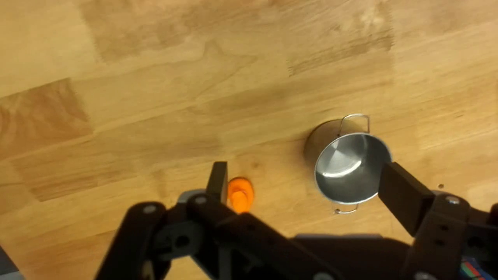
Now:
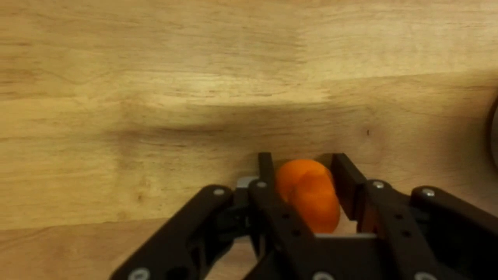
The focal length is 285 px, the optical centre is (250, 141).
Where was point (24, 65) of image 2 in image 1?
[114, 170]
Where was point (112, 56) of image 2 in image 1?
[146, 160]
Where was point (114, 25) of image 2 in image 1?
[143, 148]
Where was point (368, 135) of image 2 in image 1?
[256, 167]
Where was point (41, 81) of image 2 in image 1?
[121, 174]
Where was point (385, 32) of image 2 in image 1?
[252, 128]
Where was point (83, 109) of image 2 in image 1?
[140, 180]
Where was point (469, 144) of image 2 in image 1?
[299, 162]
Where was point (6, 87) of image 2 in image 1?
[109, 178]
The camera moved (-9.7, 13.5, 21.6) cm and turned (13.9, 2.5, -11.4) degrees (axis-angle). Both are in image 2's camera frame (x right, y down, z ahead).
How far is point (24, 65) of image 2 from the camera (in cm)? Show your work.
Match in image 1: (114, 170)
Lens distortion: small
Corrected for the turn = (114, 170) rotated by (-13.9, -2.5, 11.4) degrees = (81, 213)
Disparity in y = 213 - 65 = 148 px
Pixels from centre = 213 - 141 = 72 px
Depth = (focal length · move down - pixels from centre · move ahead) / disparity = (285 · 13.5 - 72 · 21.6) / 148 = (3847.5 - 1555.2) / 148 = 2292.3 / 148 = 15.5 cm
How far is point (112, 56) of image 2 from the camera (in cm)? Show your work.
Match in image 1: (146, 160)
Lens distortion: small
Corrected for the turn = (146, 160) rotated by (-13.9, -2.5, 11.4) degrees = (118, 209)
Disparity in y = 209 - 56 = 153 px
Pixels from centre = 209 - 141 = 68 px
Depth = (focal length · move down - pixels from centre · move ahead) / disparity = (285 · 13.5 - 68 · 21.6) / 153 = (3847.5 - 1468.8) / 153 = 2378.7 / 153 = 15.5 cm
